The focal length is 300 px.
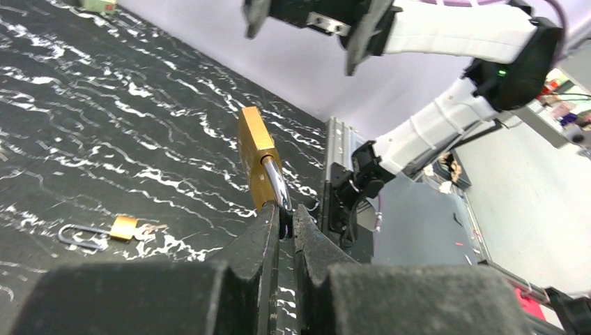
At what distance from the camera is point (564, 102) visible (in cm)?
264.9

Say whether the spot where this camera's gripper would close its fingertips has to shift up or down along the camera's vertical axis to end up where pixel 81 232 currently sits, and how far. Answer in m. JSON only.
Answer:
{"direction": "down", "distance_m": 0.060}

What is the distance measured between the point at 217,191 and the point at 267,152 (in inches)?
15.48

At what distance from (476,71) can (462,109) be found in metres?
0.058

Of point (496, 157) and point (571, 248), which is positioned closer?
point (571, 248)

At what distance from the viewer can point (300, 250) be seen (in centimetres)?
8.6

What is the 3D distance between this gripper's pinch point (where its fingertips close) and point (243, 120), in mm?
52

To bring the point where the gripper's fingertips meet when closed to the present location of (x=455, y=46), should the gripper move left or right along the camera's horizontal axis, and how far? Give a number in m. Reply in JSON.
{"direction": "right", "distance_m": 0.215}

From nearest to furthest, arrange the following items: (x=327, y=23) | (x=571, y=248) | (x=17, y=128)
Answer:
(x=327, y=23) → (x=17, y=128) → (x=571, y=248)

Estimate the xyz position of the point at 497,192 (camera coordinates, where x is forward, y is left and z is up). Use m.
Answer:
(2.535, -1.767, -0.192)

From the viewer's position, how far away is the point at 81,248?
362mm

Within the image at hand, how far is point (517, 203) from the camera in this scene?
92.81 inches

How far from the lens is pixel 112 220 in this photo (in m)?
0.400

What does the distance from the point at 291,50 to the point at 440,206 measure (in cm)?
62.2

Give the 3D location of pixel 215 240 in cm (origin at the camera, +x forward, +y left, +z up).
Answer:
(46.1, 11.4, -10.7)

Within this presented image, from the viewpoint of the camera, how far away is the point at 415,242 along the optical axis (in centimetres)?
72.9

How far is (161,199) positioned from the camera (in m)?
0.454

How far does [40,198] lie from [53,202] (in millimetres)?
14

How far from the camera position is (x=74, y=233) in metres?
0.368

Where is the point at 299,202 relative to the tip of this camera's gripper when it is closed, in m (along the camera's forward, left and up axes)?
(0.455, -0.021, -0.045)

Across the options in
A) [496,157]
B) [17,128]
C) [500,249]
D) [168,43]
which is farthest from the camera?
[496,157]

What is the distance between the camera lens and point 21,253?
0.331 meters

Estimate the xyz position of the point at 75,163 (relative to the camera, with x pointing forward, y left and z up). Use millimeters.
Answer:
(420, 302, 9)

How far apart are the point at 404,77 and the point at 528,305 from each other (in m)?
0.704

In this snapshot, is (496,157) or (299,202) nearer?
(299,202)

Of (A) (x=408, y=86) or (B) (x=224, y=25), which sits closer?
(B) (x=224, y=25)

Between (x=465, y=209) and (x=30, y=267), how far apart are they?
1.077 meters
